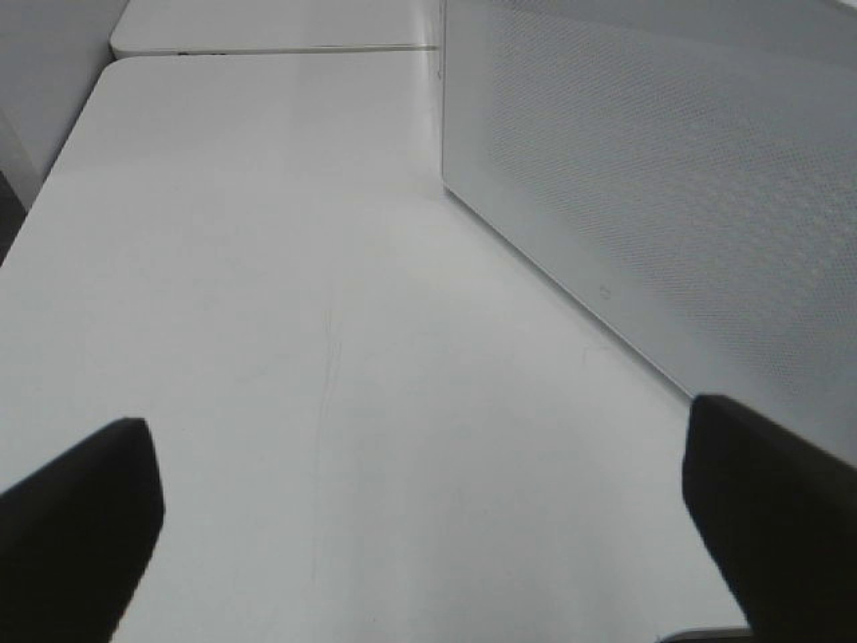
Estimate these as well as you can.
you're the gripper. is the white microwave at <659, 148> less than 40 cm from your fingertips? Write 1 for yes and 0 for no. 1
